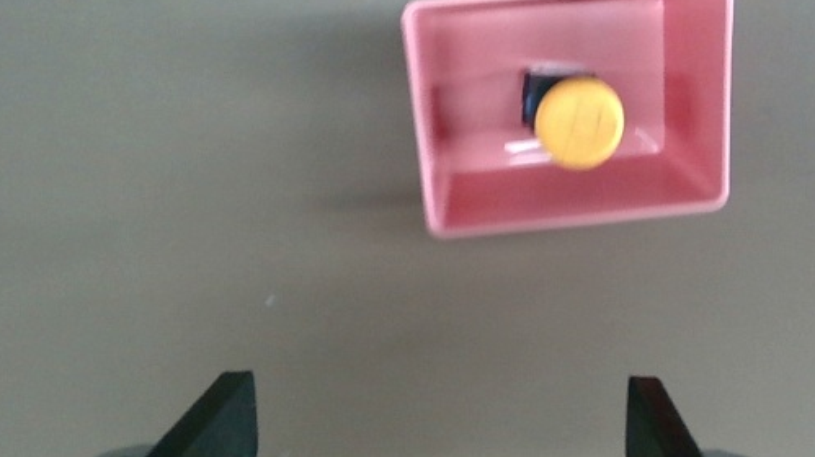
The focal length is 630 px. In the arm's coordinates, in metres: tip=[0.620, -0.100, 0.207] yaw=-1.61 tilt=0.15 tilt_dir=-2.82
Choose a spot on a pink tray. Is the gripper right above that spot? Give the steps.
Pink tray: at (654, 38)
Where the gripper would land: (447, 197)
Gap right in the image ≈ 0.115 m
Gap up in the image ≈ 0.077 m
Image right, in the arm's axes = (cos(yaw), sin(yaw)) = (cos(-1.61), sin(-1.61)) = (-0.039, -0.999)
Image up, in the arm's axes = (-sin(yaw), cos(yaw)) = (0.999, -0.039)
Move = gap right × image right + gap up × image up = 0.115 × (-0.039, -0.999) + 0.077 × (0.999, -0.039) = (0.072, -0.118) m
Goal = tip + move = (0.620, -0.100) + (0.072, -0.118) = (0.692, -0.218) m
Length of the move = √(0.072² + (-0.118)²) = 0.138 m
Lined up (within 0.02 m)? 0.138 ≥ 0.02, so no
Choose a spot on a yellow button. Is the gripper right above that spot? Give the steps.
Yellow button: at (580, 110)
Where the gripper would land: (447, 197)
Gap right in the image ≈ 0.059 m
Gap up in the image ≈ 0.051 m
Image right, in the arm's axes = (cos(yaw), sin(yaw)) = (cos(-1.61), sin(-1.61)) = (-0.039, -0.999)
Image up, in the arm's axes = (-sin(yaw), cos(yaw)) = (0.999, -0.039)
Move = gap right × image right + gap up × image up = 0.059 × (-0.039, -0.999) + 0.051 × (0.999, -0.039) = (0.049, -0.061) m
Goal = tip + move = (0.620, -0.100) + (0.049, -0.061) = (0.669, -0.161) m
Length of the move = √(0.049² + (-0.061)²) = 0.078 m
Lined up (within 0.02 m)? 0.078 ≥ 0.02, so no
